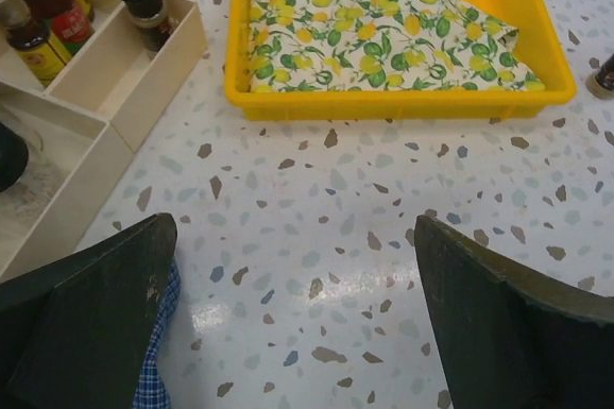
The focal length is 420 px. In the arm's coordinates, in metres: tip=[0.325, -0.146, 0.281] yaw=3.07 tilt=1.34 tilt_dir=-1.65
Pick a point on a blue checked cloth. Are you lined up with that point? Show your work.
Blue checked cloth: pixel (151, 390)
Where the gripper would land if lowered vertically: (298, 320)
Error right in the image ≈ -0.103 m
Error up in the image ≈ -0.056 m
Image right, in the arm's axes = (cos(yaw), sin(yaw)) = (cos(3.07), sin(3.07)) = (-0.997, 0.072)
Image up, in the arm's axes = (-sin(yaw), cos(yaw)) = (-0.072, -0.997)
Move = error right × image right + error up × image up = -0.103 × (-0.997, 0.072) + (-0.056) × (-0.072, -0.997) = (0.107, 0.048) m
Goal = tip + move = (0.325, -0.146) + (0.107, 0.048) = (0.432, -0.098) m
Length of the move = √(0.107² + 0.048²) = 0.117 m
Lined up (within 0.02 m)? 0.117 ≥ 0.02, so no
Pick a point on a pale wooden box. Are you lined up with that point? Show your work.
Pale wooden box: pixel (94, 116)
Where the gripper would land if lowered vertically: (298, 320)
Error right in the image ≈ -0.194 m
Error up in the image ≈ 0.169 m
Image right, in the arm's axes = (cos(yaw), sin(yaw)) = (cos(3.07), sin(3.07)) = (-0.997, 0.072)
Image up, in the arm's axes = (-sin(yaw), cos(yaw)) = (-0.072, -0.997)
Move = error right × image right + error up × image up = -0.194 × (-0.997, 0.072) + 0.169 × (-0.072, -0.997) = (0.181, -0.182) m
Goal = tip + move = (0.325, -0.146) + (0.181, -0.182) = (0.506, -0.328) m
Length of the move = √(0.181² + (-0.182)²) = 0.257 m
Lined up (within 0.02 m)? 0.257 ≥ 0.02, so no
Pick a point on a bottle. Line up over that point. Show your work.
Bottle: pixel (30, 37)
Where the gripper would land if lowered vertically: (298, 320)
Error right in the image ≈ -0.246 m
Error up in the image ≈ 0.224 m
Image right, in the arm's axes = (cos(yaw), sin(yaw)) = (cos(3.07), sin(3.07)) = (-0.997, 0.072)
Image up, in the arm's axes = (-sin(yaw), cos(yaw)) = (-0.072, -0.997)
Move = error right × image right + error up × image up = -0.246 × (-0.997, 0.072) + 0.224 × (-0.072, -0.997) = (0.229, -0.241) m
Goal = tip + move = (0.325, -0.146) + (0.229, -0.241) = (0.554, -0.387) m
Length of the move = √(0.229² + (-0.241)²) = 0.332 m
Already lined up (within 0.02 m)? 0.332 ≥ 0.02, so no
